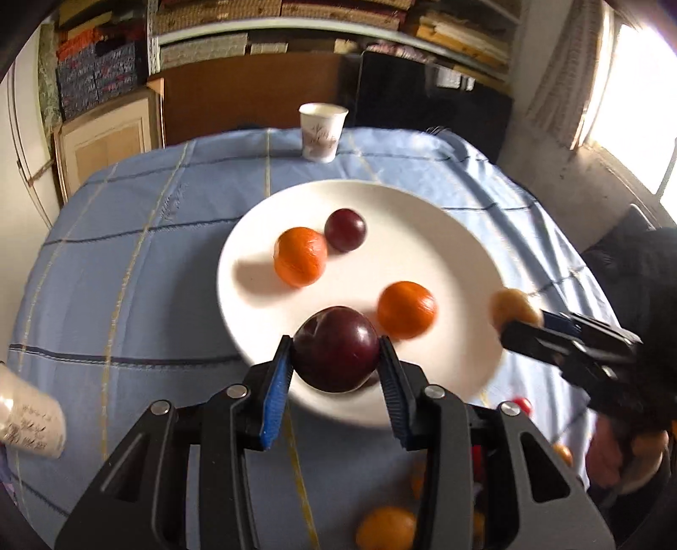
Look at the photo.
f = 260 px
Query: Give me the width of the big dark plum at x=337, y=349, please.
Result: 36 mm
Query: I'd like the distance from the camera to the paper cup at x=323, y=132.
Result: 338 mm
Query: At what distance from the camera does the big dark plum at x=337, y=349 appear?
Result: 99 mm
Query: How far would I have to move to get from the paper cup at x=323, y=132 to the white plate at x=423, y=212 in a straight line?
Result: 190 mm
